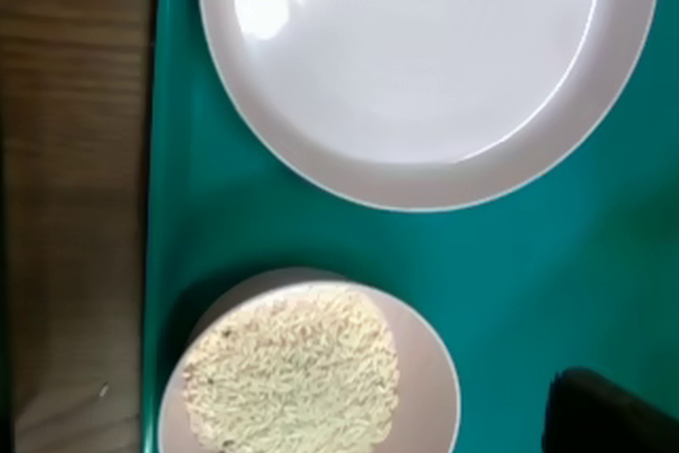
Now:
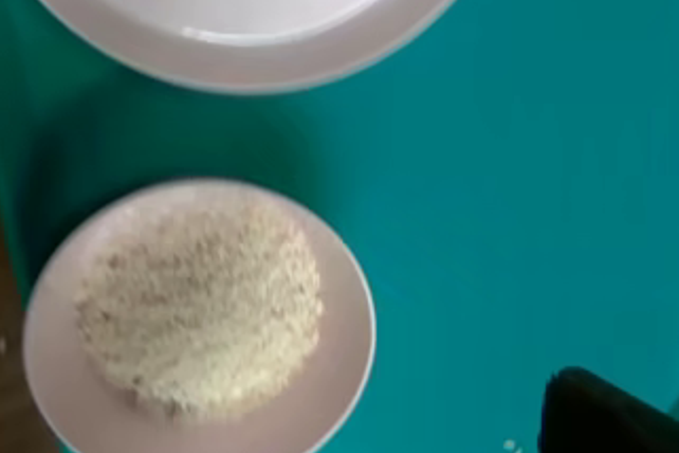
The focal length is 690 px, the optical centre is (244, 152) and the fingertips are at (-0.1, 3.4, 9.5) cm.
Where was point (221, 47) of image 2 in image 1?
[360, 166]
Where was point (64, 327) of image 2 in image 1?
[177, 385]
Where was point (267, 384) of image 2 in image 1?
out of view
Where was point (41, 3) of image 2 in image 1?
[231, 102]
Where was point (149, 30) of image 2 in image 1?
[307, 141]
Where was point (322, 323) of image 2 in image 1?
[395, 416]
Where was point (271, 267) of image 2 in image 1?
[361, 360]
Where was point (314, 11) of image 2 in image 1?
[437, 151]
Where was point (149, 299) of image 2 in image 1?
[252, 371]
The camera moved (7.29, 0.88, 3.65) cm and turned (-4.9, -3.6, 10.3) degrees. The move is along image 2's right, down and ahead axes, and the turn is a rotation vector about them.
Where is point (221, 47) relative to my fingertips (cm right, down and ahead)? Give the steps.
In image 1: (360, 166)
Lens distortion: small
Without the rotation = (360, 166) rotated by (4.9, 3.6, -10.3) degrees = (401, 82)
Shift in x = 401 − 221 = 180 px
Pixels from centre = 401 − 244 = 157 px
Depth = (focal length × move right − pixels from centre × move ahead) ÷ shift = (690 × 7.29 − 157 × 3.65) ÷ 180 = (5030.1 − 573.05) ÷ 180 = 4457.05 ÷ 180 = 24.8 cm
Right of the camera = (x − centre x) × depth ÷ focal length = (221 − 244) × 24.8 ÷ 690 = -0.8 cm
Down from the camera = (y − centre y) × depth ÷ focal length = (47 − 152) × 24.8 ÷ 690 = -3.8 cm
Offset = (right, down, depth) − fingertips = (-0.8, -3.8, 24.8) − (-0.1, 3.4, 9.5) = (-0.7, -7.2, 15.3) cm
Would closing now pinch that exact spot? no
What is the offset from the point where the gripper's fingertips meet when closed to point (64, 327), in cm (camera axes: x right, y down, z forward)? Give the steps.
In image 1: (177, 385)
Lens distortion: small
Without the rotation = (177, 385) rotated by (4.9, 3.6, -10.3) degrees = (258, 325)
Shift in x = 258 − 64 = 194 px
Pixels from centre = 258 − 244 = 14 px
Depth = (focal length × move right − pixels from centre × move ahead) ÷ shift = (690 × 7.29 − 14 × 3.65) ÷ 194 = (5030.1 − 51.1) ÷ 194 = 4979 ÷ 194 = 25.7 cm
Right of the camera = (x − centre x) × depth ÷ focal length = (64 − 244) × 25.7 ÷ 690 = -6.7 cm
Down from the camera = (y − centre y) × depth ÷ focal length = (327 − 152) × 25.7 ÷ 690 = 6.5 cm
Offset = (right, down, depth) − fingertips = (-6.7, 6.5, 25.7) − (-0.1, 3.4, 9.5) = (-6.6, 3.1, 16.2) cm
Would closing now pinch that exact spot? no
